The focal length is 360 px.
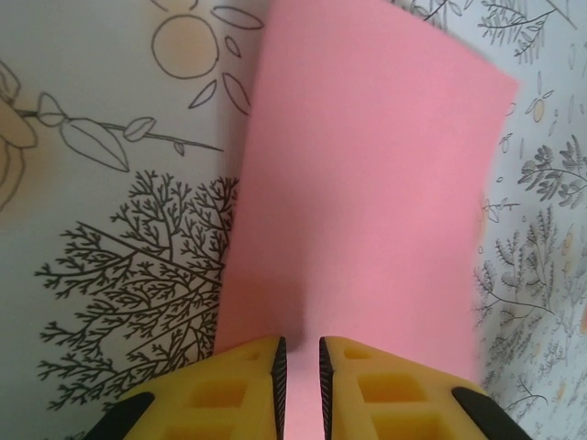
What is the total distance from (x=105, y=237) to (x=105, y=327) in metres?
0.018

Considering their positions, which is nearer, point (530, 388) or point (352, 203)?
point (352, 203)

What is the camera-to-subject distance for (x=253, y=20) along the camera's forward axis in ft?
0.238

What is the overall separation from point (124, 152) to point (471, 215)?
125 millimetres

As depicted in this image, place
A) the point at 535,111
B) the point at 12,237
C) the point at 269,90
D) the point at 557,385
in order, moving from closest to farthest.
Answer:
1. the point at 12,237
2. the point at 269,90
3. the point at 535,111
4. the point at 557,385

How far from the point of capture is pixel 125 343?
7.2cm

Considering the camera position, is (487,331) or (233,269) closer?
(233,269)

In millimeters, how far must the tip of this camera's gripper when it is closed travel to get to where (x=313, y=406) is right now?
27

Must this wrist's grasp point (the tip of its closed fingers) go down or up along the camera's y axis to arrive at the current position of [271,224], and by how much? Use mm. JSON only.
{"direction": "up", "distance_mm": 33}

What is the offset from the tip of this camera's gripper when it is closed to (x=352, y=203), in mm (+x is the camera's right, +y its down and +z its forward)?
(14, -39, 6)

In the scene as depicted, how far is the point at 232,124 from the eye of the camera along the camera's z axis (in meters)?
0.075

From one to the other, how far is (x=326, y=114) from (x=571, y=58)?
144 millimetres

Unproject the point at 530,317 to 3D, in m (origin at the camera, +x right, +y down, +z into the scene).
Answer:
(0.132, 0.055, 0.200)

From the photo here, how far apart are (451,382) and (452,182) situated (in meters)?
0.080

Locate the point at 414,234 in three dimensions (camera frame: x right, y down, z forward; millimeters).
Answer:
(39, 5, 119)

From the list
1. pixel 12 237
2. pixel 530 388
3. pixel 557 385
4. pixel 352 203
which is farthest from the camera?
pixel 557 385

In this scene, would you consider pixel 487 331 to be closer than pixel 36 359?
No

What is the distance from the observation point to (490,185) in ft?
0.466

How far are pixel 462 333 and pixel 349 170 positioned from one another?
105 millimetres

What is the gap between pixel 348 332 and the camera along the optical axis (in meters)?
0.110

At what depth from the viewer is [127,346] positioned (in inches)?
2.84

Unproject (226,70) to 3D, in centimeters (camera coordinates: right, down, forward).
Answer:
(-1.4, -3.0, 7.1)

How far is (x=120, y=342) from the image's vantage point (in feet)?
0.233

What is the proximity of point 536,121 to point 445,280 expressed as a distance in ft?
0.270

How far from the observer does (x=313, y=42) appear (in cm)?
8.2

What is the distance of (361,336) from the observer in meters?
0.115

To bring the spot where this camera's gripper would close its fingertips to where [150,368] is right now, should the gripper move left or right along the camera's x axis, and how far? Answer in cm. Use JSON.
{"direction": "left", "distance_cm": 3.3}
